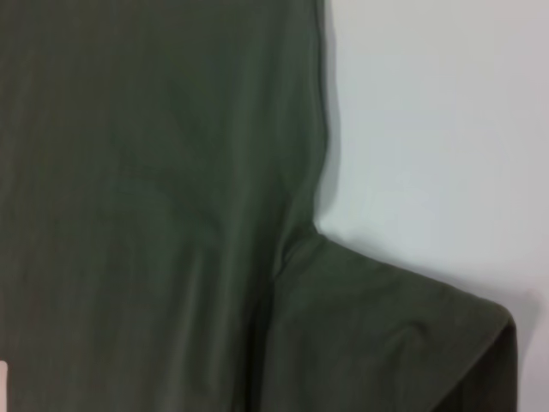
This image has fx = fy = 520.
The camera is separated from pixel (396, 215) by 229 mm.
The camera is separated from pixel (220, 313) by 235 mm.
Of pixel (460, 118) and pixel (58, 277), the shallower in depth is pixel (460, 118).
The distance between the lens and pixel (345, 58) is 268 mm.
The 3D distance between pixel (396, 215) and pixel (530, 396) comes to 85 mm.
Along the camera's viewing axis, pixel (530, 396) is 189 mm out.
